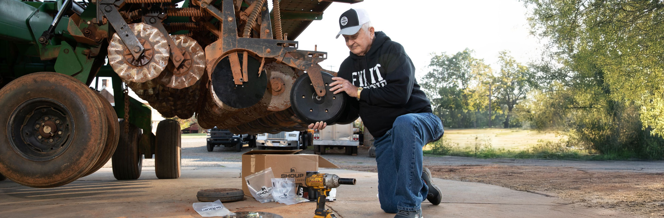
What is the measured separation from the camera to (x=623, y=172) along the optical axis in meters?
9.31

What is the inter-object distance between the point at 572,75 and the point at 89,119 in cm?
1933

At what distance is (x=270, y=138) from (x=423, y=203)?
16569 mm

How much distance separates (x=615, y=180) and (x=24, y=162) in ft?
25.0

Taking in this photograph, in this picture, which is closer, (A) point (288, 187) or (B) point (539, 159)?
(A) point (288, 187)

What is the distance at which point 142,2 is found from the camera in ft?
11.8

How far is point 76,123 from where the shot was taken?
3186mm

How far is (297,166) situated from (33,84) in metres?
2.14

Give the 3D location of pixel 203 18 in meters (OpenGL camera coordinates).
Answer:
(-1.17, 0.83, -4.11)

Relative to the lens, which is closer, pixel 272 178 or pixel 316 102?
pixel 316 102

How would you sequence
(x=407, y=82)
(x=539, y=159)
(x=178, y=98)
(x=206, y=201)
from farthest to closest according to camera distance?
1. (x=539, y=159)
2. (x=178, y=98)
3. (x=206, y=201)
4. (x=407, y=82)

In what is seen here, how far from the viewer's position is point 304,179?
4.09 metres

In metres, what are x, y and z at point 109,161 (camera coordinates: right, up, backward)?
(-7.22, -1.70, -14.59)

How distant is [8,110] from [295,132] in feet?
53.9

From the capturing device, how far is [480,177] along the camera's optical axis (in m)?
7.67

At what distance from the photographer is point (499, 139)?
2181 centimetres

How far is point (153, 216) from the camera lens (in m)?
3.09

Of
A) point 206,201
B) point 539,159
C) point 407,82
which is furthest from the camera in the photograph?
point 539,159

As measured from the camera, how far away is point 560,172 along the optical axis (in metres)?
8.93

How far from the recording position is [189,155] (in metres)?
17.3

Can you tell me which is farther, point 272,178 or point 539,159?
point 539,159

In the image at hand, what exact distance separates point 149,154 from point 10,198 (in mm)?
2093

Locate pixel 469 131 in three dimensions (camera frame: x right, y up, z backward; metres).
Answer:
(7.59, -1.23, -24.80)
